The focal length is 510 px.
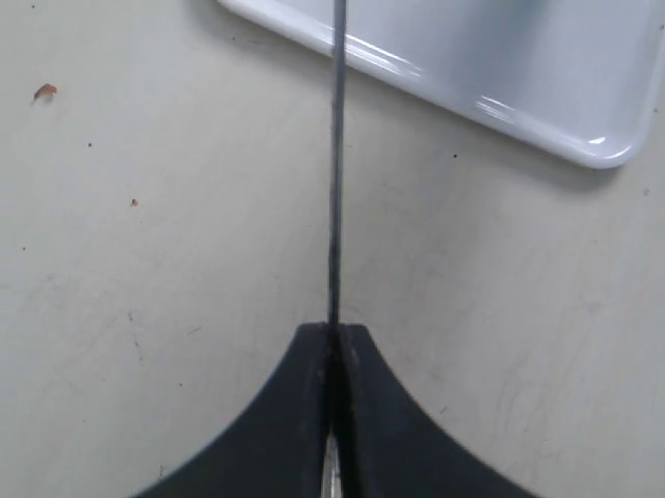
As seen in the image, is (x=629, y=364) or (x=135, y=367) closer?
(x=135, y=367)

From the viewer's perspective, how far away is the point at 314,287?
0.837 feet

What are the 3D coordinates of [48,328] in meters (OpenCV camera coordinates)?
(-0.128, 0.046, 0.233)

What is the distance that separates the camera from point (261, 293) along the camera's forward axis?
251 millimetres

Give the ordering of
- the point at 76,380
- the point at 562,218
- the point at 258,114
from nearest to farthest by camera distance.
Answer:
1. the point at 76,380
2. the point at 258,114
3. the point at 562,218

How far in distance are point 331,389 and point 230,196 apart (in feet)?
0.541

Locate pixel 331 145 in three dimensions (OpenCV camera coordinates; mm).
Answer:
(1, -42, 266)

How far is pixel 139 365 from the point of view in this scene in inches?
9.35

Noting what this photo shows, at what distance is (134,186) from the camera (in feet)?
0.812

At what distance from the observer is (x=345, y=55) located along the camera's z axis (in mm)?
269

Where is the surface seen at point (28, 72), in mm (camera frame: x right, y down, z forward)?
(-144, -74, 247)

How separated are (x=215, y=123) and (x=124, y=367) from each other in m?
0.124

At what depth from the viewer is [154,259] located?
245 mm

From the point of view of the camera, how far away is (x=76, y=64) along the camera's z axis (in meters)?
0.251

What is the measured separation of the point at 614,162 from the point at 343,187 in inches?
5.92

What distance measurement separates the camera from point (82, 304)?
9.33 inches

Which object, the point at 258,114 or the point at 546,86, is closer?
the point at 258,114

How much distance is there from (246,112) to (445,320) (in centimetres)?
14.7

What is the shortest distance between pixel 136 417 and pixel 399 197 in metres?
0.165

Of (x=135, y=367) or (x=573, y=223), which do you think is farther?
(x=573, y=223)

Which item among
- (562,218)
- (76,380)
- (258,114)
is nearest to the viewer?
(76,380)

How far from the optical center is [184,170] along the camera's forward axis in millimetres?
252

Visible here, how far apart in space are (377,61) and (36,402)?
231mm
